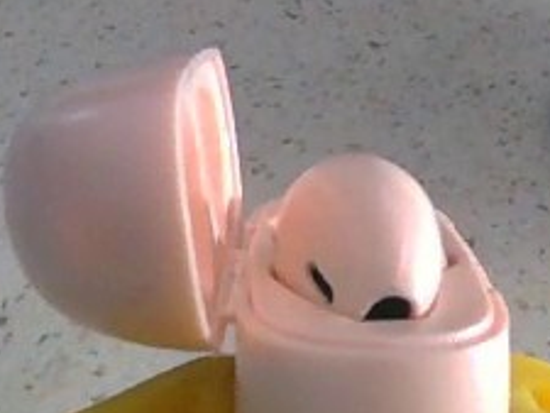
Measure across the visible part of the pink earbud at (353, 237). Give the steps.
Actual size ≈ 1.2 cm
Opposite edges: (275, 237), (438, 237)
Apparent size = 438 − 275 = 163 px
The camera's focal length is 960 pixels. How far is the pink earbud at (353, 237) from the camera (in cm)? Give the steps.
Distance from the camera = focal length × actual size / apparent size = 960 × 1.2 / 163 = 7.1 cm
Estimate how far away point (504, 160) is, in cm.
28.5
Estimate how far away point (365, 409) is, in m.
0.061
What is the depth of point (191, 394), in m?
0.077
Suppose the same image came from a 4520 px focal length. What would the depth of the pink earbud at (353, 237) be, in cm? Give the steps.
Distance from the camera = focal length × actual size / apparent size = 4520 × 1.2 / 163 = 33.3 cm
